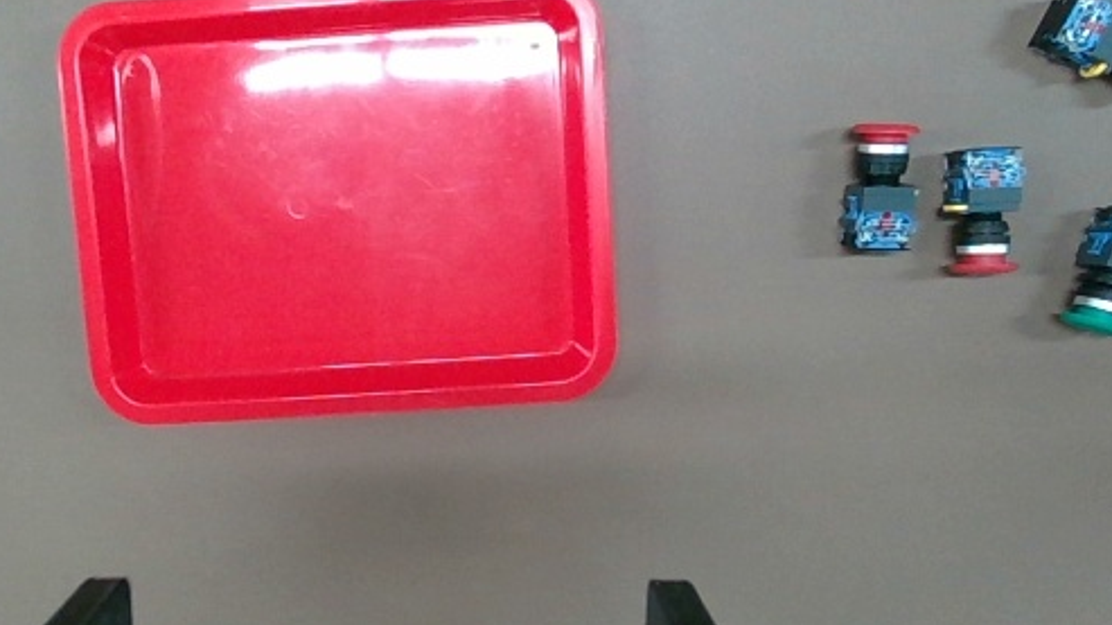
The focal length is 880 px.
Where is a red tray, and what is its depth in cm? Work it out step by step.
Pixel: (337, 195)
Opposite edges: (76, 219), (609, 180)
Apparent span = sqrt((609 - 76)^2 + (219 - 180)^2) = 534 px
Actual span: about 33.3 cm
Depth = focal length * actual span / apparent span = 880 * 33.3 / 534 = 54.9 cm
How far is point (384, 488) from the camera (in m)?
0.592
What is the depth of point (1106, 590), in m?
0.587
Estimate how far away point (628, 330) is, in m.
0.575
